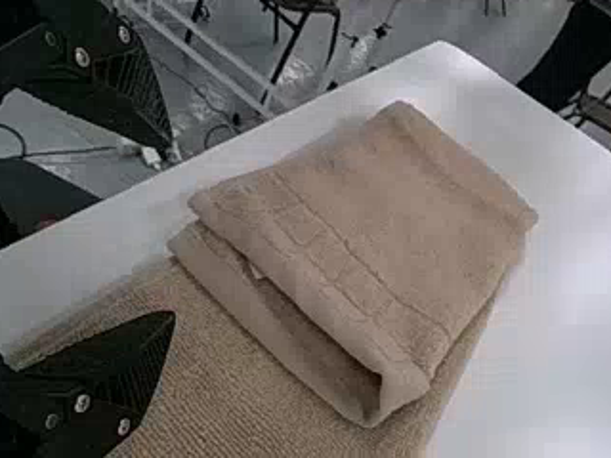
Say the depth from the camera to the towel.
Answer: approx. 31.1 cm
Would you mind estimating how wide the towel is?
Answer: approx. 17.2 cm
